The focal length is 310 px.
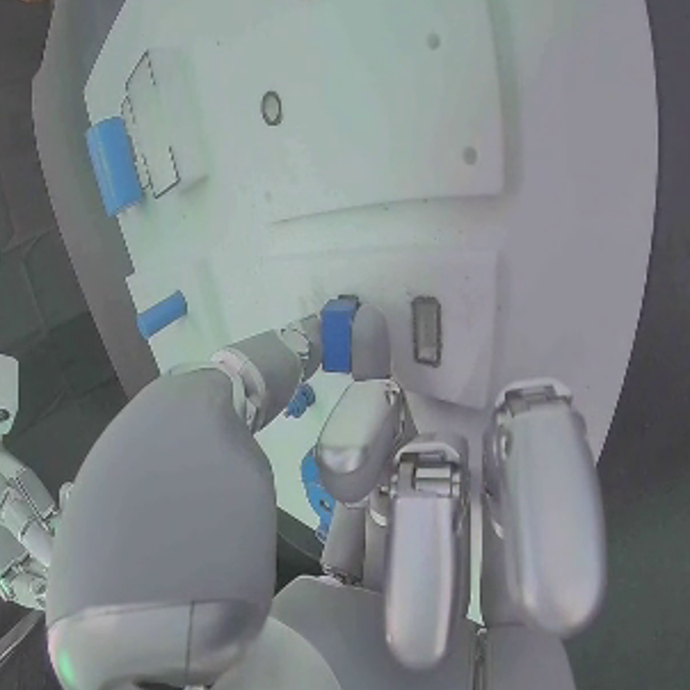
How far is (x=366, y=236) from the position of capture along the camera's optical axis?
0.130 meters

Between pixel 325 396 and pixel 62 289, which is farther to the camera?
pixel 62 289

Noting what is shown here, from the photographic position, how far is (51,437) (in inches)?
27.26

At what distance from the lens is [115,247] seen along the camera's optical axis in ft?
0.987

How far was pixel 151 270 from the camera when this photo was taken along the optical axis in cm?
23.1

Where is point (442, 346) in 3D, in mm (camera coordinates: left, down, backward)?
(-38, 0, -121)

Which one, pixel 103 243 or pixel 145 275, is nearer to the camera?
pixel 145 275

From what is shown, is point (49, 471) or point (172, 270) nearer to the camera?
point (172, 270)

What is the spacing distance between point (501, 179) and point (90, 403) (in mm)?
1212

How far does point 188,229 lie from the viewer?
19.8 cm

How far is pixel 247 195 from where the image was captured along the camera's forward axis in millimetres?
156

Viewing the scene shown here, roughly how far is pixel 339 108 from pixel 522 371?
105mm

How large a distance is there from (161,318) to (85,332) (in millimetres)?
970

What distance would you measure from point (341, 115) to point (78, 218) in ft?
1.553

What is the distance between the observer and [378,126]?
0.102 metres

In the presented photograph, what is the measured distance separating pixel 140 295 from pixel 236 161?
0.181 metres

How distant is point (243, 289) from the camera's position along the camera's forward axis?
187 millimetres

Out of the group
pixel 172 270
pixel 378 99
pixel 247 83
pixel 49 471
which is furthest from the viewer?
pixel 49 471

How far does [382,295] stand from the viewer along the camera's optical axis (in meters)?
0.128

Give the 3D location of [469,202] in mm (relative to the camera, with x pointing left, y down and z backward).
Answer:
(-44, -41, -102)

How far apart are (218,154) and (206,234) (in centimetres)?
4.7

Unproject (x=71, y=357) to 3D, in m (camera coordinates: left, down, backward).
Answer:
(0.894, -0.002, -0.773)

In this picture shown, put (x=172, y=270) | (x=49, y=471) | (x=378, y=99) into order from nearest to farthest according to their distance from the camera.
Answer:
(x=378, y=99) < (x=172, y=270) < (x=49, y=471)
